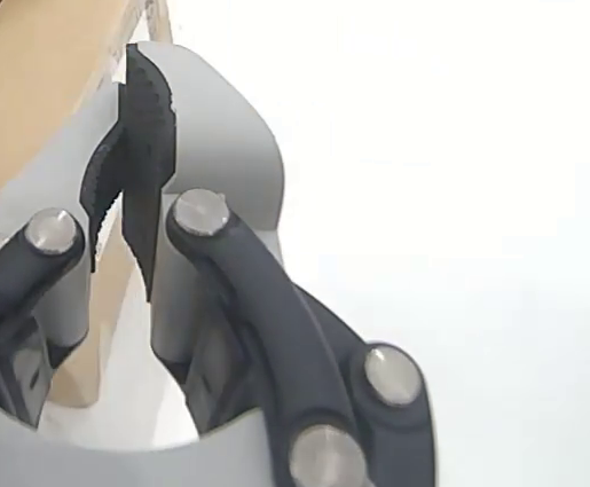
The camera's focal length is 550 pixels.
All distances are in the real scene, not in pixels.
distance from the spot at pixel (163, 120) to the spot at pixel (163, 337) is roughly 4 centimetres
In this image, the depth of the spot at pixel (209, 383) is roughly 9 centimetres.
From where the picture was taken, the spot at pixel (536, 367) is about 35 centimetres away.
